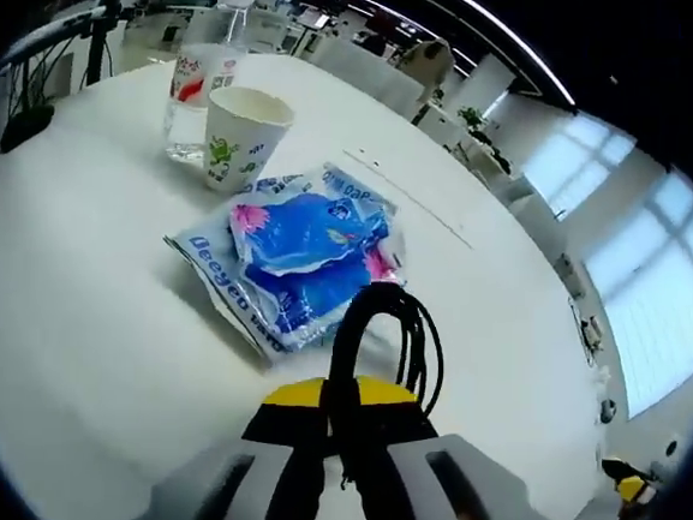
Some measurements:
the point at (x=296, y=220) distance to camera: 196 mm
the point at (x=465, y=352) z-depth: 253 mm
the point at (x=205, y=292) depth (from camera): 150 mm
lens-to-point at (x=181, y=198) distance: 178 mm
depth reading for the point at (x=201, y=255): 136 mm
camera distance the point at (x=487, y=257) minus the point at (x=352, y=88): -301 mm
